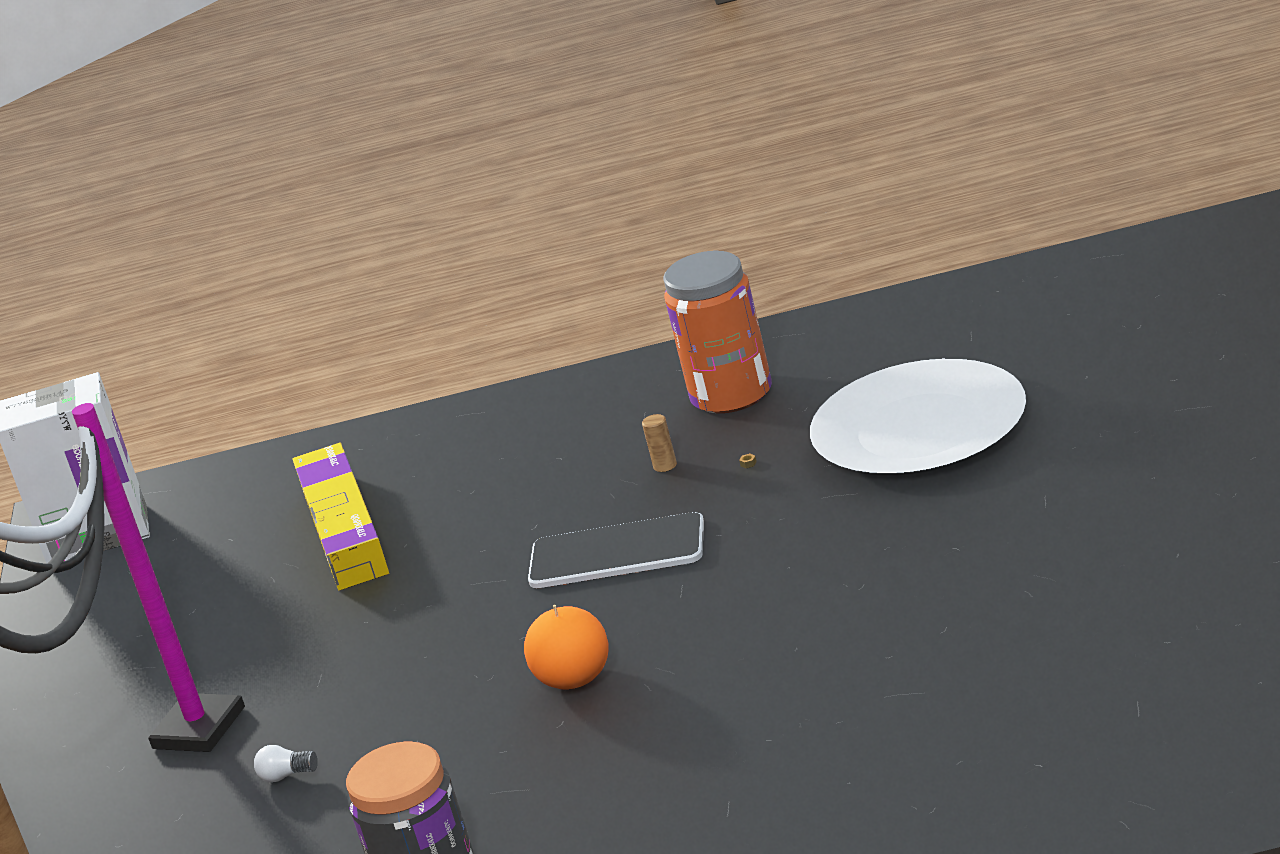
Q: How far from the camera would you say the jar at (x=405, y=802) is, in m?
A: 2.13
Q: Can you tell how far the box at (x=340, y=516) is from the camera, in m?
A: 2.62
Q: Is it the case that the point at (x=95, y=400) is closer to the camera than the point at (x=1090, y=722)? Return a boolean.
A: False
